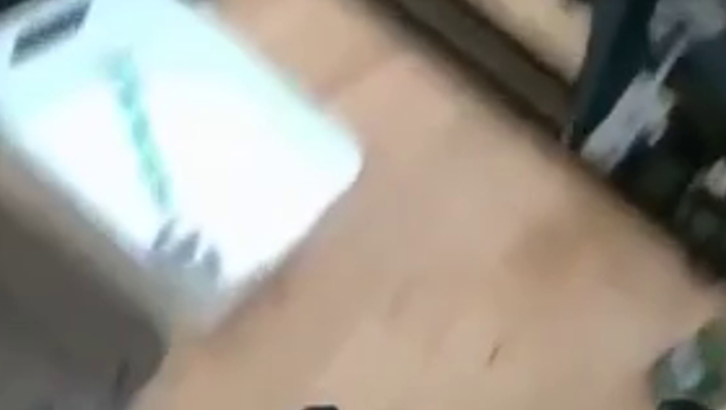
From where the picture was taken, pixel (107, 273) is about 19.7 in away.
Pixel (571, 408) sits 21.7 in from the camera.
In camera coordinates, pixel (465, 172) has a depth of 25.1 in.
